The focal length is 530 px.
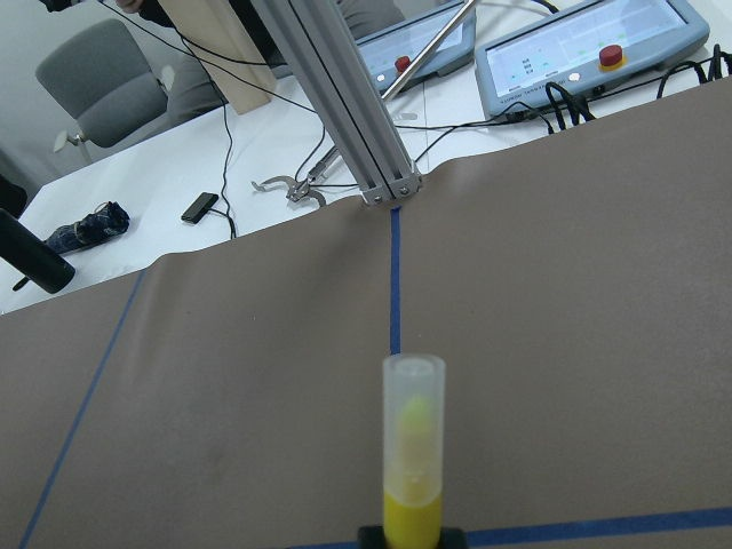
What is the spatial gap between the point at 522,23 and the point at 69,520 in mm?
1008

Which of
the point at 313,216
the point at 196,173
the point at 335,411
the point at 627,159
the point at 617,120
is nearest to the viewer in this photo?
the point at 335,411

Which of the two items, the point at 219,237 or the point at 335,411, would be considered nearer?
the point at 335,411

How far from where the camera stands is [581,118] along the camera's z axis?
2.108 ft

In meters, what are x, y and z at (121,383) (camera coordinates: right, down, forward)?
(-0.288, 0.131, 0.623)

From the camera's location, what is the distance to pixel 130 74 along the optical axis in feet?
7.546

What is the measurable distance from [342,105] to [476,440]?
341 mm

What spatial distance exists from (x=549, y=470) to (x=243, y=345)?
340 mm

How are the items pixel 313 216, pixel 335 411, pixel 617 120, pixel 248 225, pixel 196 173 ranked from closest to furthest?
1. pixel 335 411
2. pixel 617 120
3. pixel 313 216
4. pixel 248 225
5. pixel 196 173

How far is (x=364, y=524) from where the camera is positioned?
390 millimetres

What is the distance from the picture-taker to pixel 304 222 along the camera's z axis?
67.0 centimetres

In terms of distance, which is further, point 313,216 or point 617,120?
point 313,216

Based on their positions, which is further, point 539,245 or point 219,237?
point 219,237

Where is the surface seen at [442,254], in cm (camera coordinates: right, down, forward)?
(7.6, -1.8, 53.1)

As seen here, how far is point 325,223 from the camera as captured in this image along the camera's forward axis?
25.58 inches

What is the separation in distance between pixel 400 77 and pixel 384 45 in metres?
0.175

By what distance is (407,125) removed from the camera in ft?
2.971

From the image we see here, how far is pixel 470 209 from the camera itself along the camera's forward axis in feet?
1.815

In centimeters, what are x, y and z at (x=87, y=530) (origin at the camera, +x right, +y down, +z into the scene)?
(-26.5, 24.5, 50.0)

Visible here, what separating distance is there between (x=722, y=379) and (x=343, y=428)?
0.926ft

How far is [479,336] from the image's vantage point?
1.478 ft

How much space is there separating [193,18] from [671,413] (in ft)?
3.661

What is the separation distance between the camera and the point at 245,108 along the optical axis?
1232 millimetres
